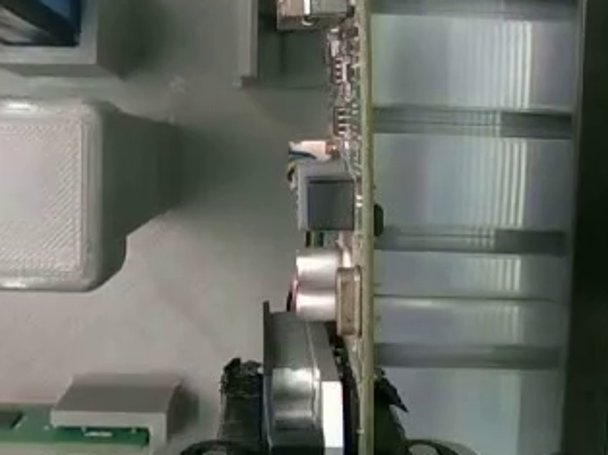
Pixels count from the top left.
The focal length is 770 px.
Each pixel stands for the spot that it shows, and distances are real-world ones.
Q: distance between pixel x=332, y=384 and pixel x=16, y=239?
Going straight from pixel x=332, y=384 to pixel x=16, y=239 covers 5.3 cm.
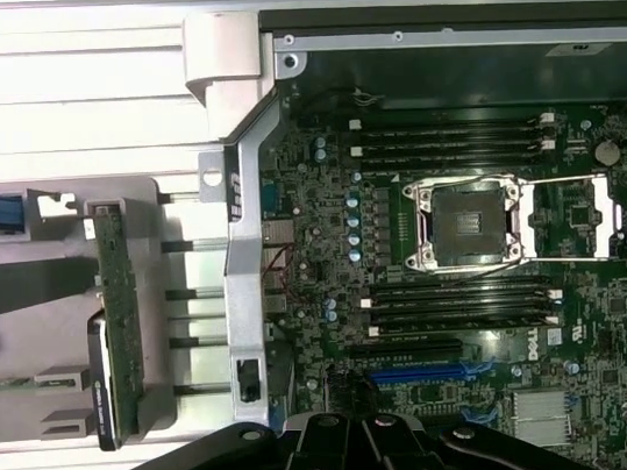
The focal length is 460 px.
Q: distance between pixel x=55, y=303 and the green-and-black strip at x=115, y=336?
Going straight from pixel x=55, y=303 to the green-and-black strip at x=115, y=336 covers 10.4 cm.
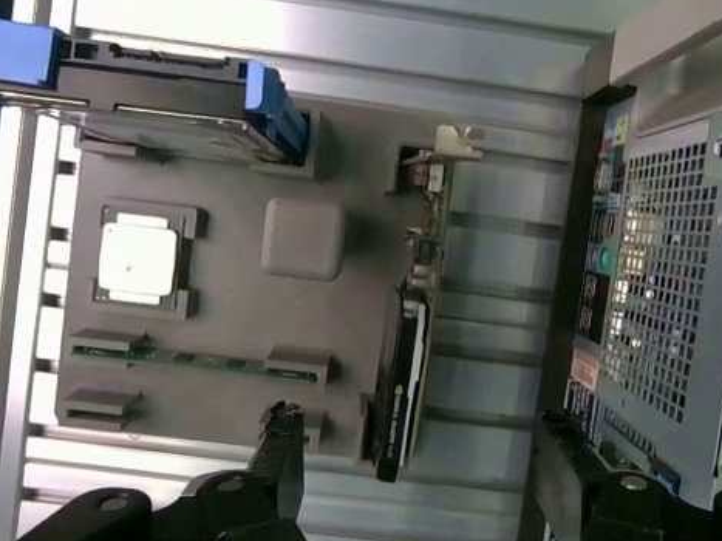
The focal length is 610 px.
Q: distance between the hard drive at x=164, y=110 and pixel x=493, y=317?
Going straight from the hard drive at x=164, y=110 to pixel x=493, y=317 covers 23.4 cm.
